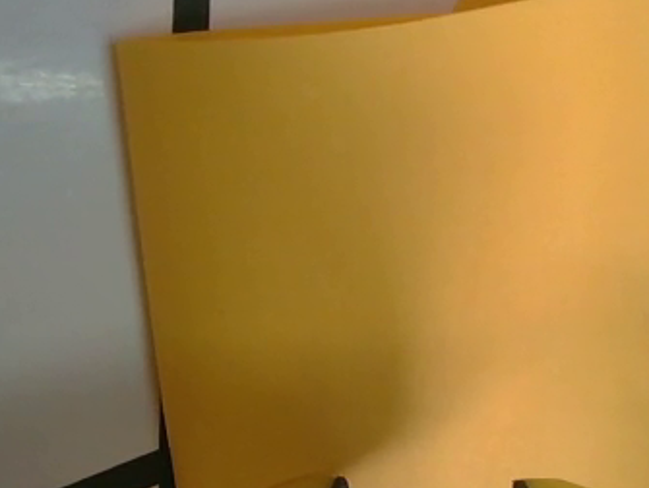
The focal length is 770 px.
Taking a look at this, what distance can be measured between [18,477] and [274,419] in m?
0.027

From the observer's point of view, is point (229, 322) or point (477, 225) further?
point (477, 225)

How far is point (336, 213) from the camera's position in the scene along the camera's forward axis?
84mm

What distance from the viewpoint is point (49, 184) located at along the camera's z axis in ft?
0.213

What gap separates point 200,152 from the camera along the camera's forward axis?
7.2cm

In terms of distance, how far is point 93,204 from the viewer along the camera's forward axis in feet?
0.224

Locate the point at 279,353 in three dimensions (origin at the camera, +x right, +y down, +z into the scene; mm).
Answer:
(-5, 12, 84)

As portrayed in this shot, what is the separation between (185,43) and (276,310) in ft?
0.095

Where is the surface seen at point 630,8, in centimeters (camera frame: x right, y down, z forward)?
(4.8, -3.7, 11.5)

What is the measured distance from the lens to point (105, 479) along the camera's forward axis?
7.6 cm

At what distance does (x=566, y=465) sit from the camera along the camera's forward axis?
0.410 ft

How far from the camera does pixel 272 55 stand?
7.5cm

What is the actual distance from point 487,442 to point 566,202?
0.124 ft

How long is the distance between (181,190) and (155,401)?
2.2 cm

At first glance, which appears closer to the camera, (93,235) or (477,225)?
(93,235)

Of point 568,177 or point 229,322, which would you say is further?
point 568,177

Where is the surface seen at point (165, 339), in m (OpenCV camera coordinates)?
(-0.015, 0.009, 0.077)

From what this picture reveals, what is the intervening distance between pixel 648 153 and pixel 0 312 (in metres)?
0.101

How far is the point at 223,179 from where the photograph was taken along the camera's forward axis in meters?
0.074

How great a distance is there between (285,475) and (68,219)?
0.132ft

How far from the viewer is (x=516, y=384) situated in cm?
11.3
